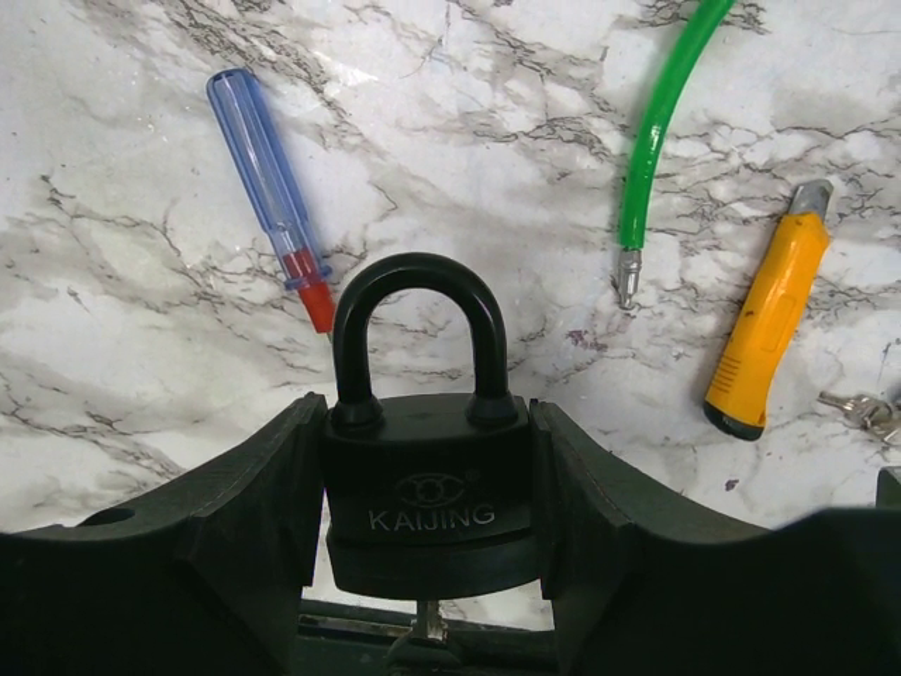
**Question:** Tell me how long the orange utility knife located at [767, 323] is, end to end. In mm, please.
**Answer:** Roughly 141 mm.

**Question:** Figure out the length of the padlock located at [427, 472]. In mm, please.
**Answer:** Roughly 88 mm.

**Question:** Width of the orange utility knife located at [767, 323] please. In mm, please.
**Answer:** Roughly 30 mm.

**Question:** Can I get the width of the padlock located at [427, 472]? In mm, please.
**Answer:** Roughly 50 mm.

